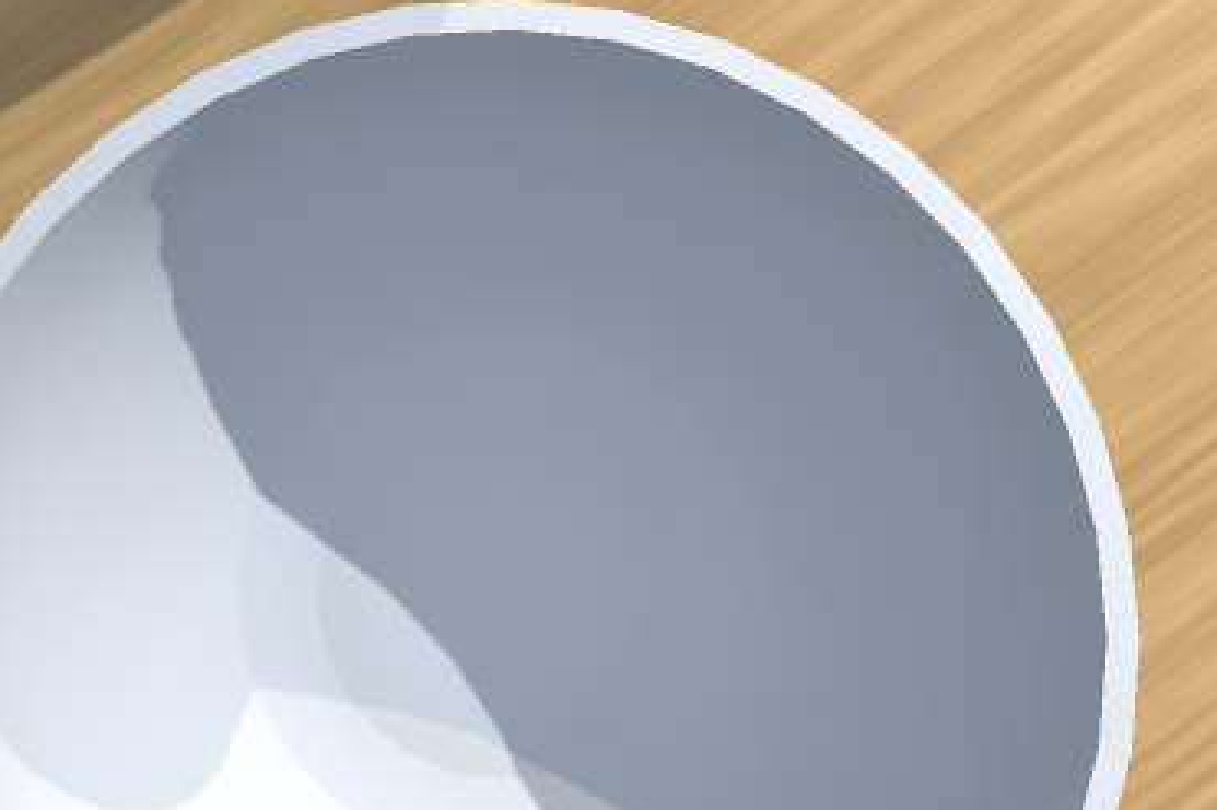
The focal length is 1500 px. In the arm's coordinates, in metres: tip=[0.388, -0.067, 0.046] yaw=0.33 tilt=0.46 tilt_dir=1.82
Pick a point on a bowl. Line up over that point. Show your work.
Bowl: at (496, 539)
Where the gripper would land: (545, 655)
Gap right in the picture ~ -0.006 m
Gap up in the picture ~ 0.014 m
Picture right, in the arm's axes = (cos(yaw), sin(yaw)) = (cos(0.33), sin(0.33)) = (0.946, 0.324)
Picture up, in the arm's axes = (-sin(yaw), cos(yaw)) = (-0.324, 0.946)
Move = gap right * picture right + gap up * picture up = -0.006 * (0.946, 0.324) + 0.014 * (-0.324, 0.946) = (-0.010, 0.011) m
New position = tip + move = (0.388, -0.067) + (-0.010, 0.011) = (0.378, -0.056) m
Distance to move = sqrt((-0.010)**2 + 0.011**2) = 0.015 m
Lined up already (within 0.02 m)? 0.015 < 0.02, so yes
